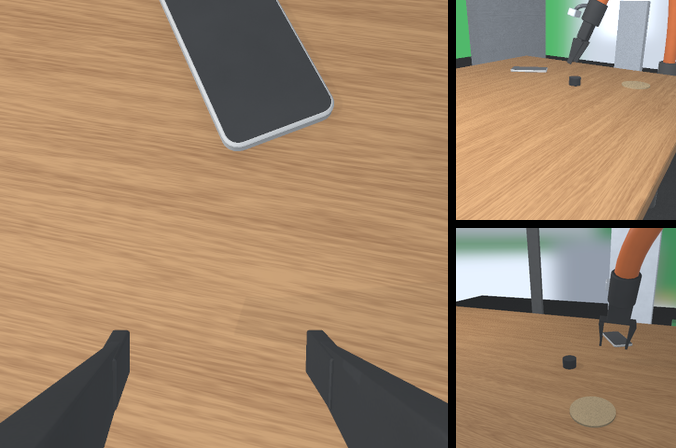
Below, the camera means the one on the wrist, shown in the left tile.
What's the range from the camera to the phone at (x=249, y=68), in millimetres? Around 239 millimetres.
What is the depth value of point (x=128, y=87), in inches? It's about 9.7 inches away.
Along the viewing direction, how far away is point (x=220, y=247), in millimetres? That's 216 millimetres.
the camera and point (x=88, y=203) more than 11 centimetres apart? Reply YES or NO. YES
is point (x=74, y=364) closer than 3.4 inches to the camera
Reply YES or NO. NO
